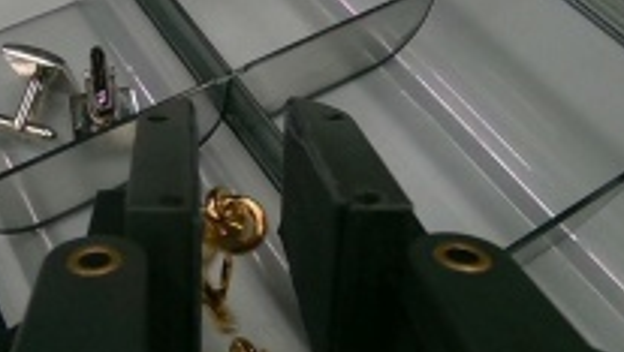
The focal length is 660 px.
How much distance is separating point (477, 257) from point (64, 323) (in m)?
0.042

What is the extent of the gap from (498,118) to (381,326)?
4.10 inches

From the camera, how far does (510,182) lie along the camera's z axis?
0.539ft

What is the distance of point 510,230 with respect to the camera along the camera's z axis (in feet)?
0.518

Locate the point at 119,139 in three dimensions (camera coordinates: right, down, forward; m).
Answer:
(-0.039, -0.007, 0.128)

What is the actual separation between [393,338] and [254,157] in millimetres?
71

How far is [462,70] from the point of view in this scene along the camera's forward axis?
0.573 feet

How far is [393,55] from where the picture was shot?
6.99 inches

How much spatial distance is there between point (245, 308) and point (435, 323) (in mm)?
74

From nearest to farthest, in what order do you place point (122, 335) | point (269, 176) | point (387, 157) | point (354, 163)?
point (122, 335)
point (354, 163)
point (269, 176)
point (387, 157)

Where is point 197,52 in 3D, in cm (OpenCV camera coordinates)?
(-2.6, -2.8, 14.5)

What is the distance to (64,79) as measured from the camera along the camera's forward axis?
0.484 ft

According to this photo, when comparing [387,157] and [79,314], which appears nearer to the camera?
[79,314]

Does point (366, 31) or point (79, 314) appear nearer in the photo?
point (79, 314)

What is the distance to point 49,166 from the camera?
0.121m

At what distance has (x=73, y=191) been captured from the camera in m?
0.136

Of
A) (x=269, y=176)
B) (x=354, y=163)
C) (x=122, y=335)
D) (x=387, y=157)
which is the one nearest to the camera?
(x=122, y=335)

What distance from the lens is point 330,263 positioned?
78 mm

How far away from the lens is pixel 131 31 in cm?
16.8

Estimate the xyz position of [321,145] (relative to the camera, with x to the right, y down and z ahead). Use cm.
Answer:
(0.1, -0.4, 8.6)

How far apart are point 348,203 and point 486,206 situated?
0.092 meters

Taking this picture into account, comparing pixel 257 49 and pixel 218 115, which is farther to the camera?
pixel 257 49
